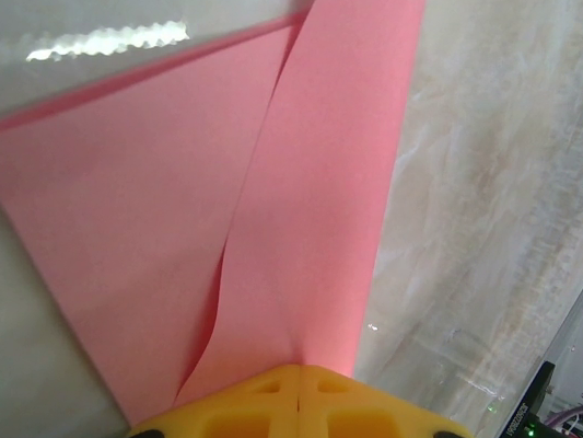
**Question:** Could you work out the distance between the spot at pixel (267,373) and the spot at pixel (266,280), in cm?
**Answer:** Around 2.1 cm, point to point.

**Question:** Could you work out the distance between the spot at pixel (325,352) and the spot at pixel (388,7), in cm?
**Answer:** Around 7.1 cm, point to point.

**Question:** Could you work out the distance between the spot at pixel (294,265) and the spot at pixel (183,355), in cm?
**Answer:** Around 2.5 cm, point to point.

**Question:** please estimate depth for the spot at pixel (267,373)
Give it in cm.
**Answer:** Estimated at 8.4 cm.

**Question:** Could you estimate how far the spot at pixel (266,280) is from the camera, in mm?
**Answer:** Its depth is about 76 mm.

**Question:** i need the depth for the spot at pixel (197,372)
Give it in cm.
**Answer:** It's 7.1 cm away.

